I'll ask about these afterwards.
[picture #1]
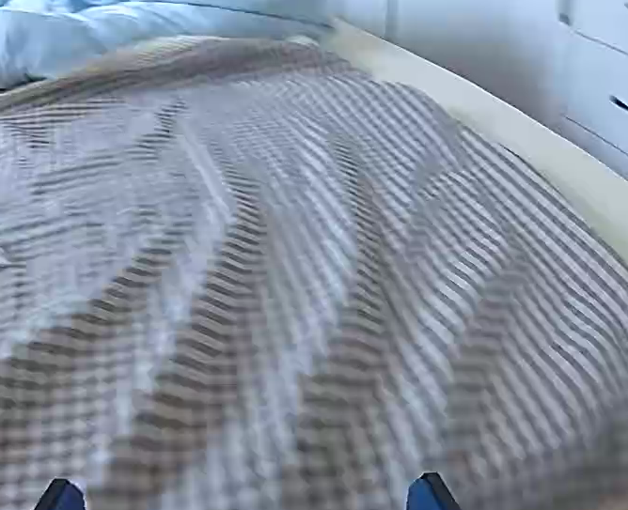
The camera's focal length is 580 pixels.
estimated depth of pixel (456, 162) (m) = 0.574
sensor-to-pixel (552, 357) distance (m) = 0.342
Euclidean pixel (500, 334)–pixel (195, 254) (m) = 0.230
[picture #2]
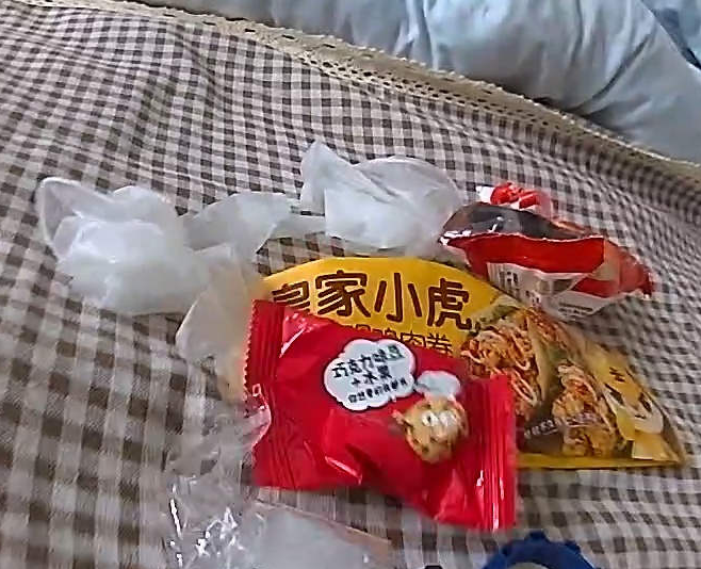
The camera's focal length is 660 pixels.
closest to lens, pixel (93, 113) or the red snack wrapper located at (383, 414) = red snack wrapper located at (383, 414)
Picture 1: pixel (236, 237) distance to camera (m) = 0.443
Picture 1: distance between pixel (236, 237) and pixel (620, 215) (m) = 0.366
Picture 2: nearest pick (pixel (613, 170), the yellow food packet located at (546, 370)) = yellow food packet located at (546, 370)
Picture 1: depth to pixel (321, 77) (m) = 0.784
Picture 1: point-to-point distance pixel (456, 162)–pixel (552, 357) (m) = 0.280
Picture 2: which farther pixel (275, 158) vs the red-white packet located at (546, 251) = pixel (275, 158)
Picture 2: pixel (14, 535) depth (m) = 0.138
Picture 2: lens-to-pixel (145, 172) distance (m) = 0.295
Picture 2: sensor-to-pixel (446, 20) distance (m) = 0.461
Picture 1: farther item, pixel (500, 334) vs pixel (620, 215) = pixel (620, 215)
